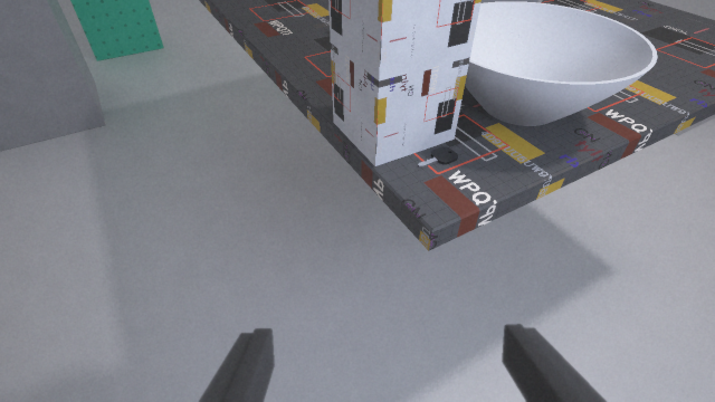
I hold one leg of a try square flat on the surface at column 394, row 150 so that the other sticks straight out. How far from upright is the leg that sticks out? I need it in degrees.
About 90 degrees

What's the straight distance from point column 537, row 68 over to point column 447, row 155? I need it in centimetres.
About 22.7 cm

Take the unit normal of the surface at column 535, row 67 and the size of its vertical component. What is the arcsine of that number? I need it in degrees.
About 43 degrees

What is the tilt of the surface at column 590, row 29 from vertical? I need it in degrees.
About 31 degrees

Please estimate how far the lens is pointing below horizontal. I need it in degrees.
About 43 degrees

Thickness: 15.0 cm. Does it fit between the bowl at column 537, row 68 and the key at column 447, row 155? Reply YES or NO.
NO

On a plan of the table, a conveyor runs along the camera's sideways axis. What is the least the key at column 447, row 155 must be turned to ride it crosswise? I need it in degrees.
About 58 degrees

